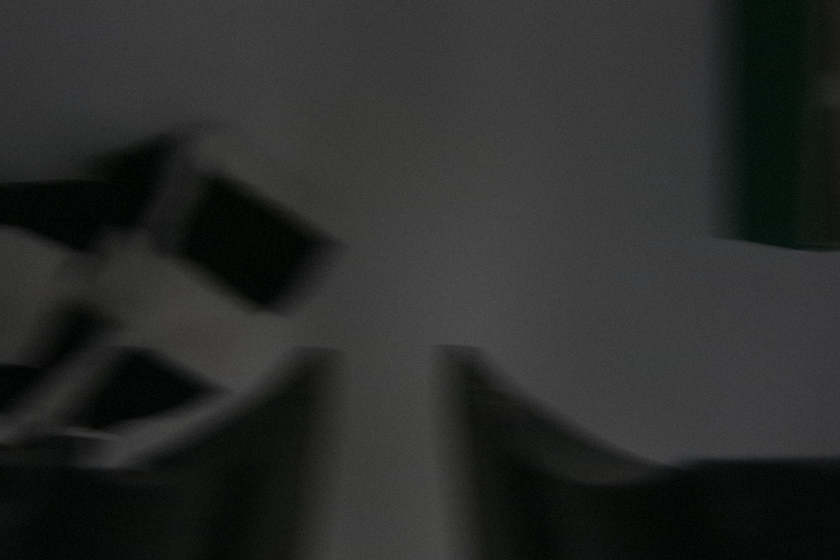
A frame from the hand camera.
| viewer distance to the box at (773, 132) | 30.7 cm |
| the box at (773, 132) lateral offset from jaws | Right 22.9 cm |
